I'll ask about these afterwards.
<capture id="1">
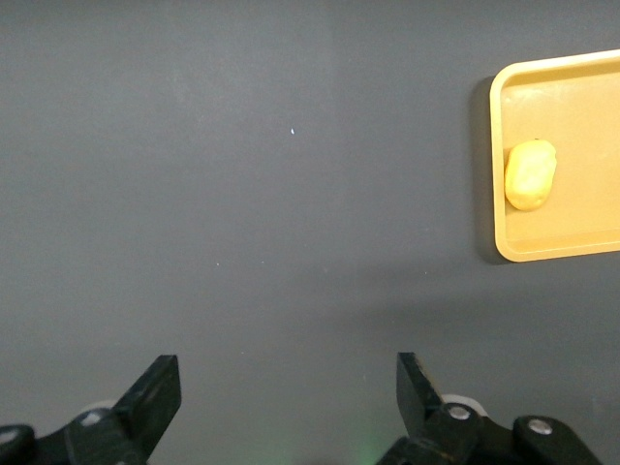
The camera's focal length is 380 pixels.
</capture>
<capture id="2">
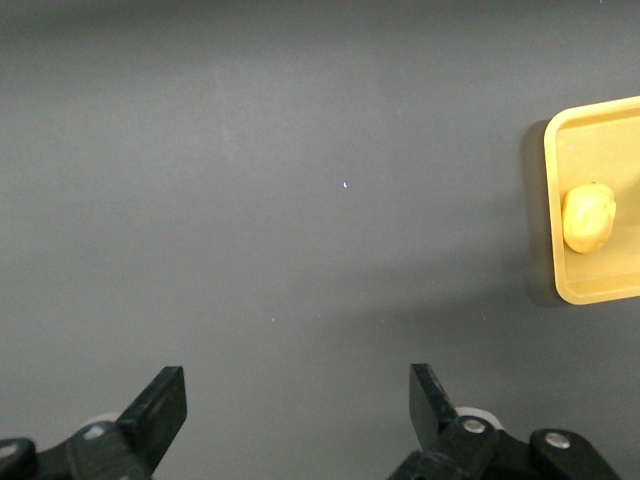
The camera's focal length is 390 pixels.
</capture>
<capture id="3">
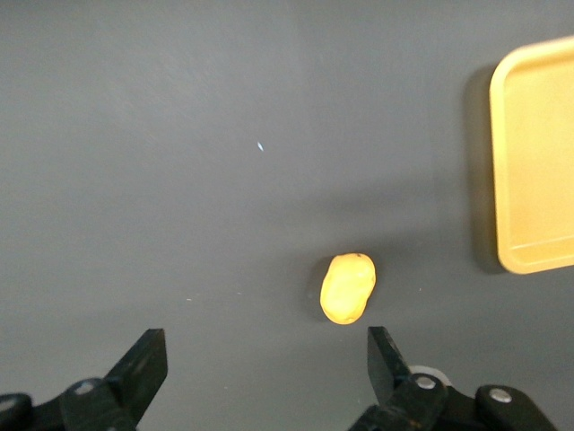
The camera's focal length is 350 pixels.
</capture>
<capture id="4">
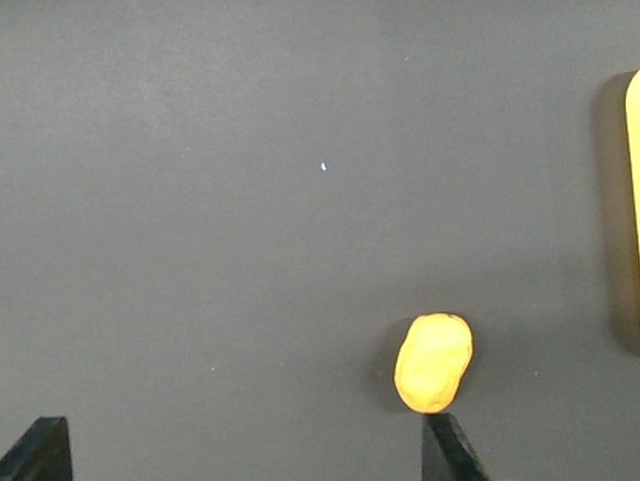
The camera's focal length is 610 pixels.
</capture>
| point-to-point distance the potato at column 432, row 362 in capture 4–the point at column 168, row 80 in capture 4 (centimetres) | 34.8 |
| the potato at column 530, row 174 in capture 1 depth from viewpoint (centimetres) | 48.3 |
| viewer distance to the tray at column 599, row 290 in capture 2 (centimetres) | 53.4 |
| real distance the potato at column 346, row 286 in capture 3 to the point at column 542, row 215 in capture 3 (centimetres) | 27.0 |
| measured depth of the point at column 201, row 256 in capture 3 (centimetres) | 44.7 |
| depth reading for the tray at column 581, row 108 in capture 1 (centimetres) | 51.1 |
